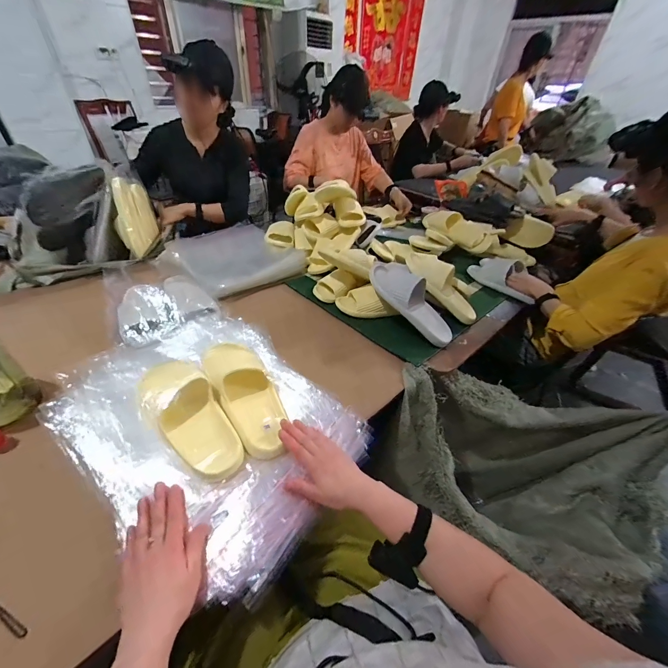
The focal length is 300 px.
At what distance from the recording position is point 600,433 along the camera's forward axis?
72.6 cm

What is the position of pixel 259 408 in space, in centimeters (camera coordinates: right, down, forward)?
(-13.6, 13.5, 55.5)

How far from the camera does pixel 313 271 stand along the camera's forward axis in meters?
1.068

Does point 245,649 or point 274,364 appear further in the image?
point 274,364

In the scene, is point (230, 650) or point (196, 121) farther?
point (196, 121)

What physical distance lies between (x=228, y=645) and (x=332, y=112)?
1922mm

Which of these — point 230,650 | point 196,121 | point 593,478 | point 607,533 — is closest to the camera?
point 230,650

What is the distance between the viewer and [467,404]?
0.779 meters

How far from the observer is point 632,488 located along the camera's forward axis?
685mm

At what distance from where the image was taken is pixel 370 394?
738 millimetres

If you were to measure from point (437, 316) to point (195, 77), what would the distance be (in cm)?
126.7

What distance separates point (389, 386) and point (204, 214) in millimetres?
1106

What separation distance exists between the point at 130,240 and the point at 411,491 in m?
1.176

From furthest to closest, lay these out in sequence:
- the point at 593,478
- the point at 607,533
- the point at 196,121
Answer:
the point at 196,121 → the point at 593,478 → the point at 607,533

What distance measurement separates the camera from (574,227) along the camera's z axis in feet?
4.528

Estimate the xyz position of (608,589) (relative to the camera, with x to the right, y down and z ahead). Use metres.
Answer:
(0.391, 0.363, 0.433)

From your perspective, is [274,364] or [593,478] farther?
[593,478]

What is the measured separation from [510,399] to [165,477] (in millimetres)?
782

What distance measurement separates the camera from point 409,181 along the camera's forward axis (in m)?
1.963

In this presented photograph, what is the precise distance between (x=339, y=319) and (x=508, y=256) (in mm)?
985

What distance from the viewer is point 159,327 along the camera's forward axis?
2.409 feet

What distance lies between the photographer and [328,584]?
483 mm

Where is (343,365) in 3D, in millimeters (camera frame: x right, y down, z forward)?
(26, 81, 792)
